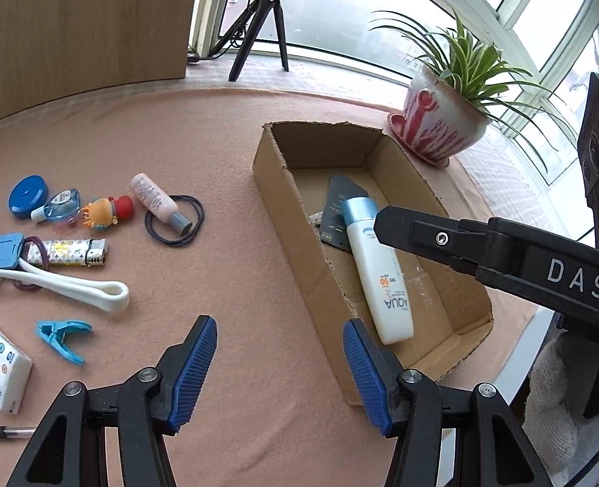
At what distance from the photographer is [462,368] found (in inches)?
9.78

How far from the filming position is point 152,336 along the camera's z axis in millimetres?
170

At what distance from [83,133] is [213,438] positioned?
0.349 meters

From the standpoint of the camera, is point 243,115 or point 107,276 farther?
point 243,115

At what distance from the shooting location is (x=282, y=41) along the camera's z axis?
0.399m

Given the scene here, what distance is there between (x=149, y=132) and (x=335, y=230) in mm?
242

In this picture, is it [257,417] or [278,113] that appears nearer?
[257,417]

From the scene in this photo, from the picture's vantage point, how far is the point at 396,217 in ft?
0.421

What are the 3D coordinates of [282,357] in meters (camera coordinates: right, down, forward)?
(-0.013, 0.087, 0.196)

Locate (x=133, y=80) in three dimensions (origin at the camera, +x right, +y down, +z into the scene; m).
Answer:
(-0.250, -0.256, 0.307)

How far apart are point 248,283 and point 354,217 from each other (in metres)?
0.116

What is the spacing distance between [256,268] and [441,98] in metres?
0.369

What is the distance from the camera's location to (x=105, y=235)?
191 millimetres

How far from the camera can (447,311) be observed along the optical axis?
268 millimetres

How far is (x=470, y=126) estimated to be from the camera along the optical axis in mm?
344

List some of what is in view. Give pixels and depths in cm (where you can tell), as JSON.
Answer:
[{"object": "black hair band", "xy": [201, 213]}, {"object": "blue clip", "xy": [62, 337], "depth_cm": 13.3}, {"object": "pink tube", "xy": [154, 199], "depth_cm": 20.6}, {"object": "pink cloth", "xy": [212, 146], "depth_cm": 28.4}, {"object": "lighter", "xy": [70, 253], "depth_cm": 16.2}]

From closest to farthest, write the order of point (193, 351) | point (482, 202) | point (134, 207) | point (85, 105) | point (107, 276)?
point (193, 351), point (107, 276), point (134, 207), point (85, 105), point (482, 202)

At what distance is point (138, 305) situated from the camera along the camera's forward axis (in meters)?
0.176
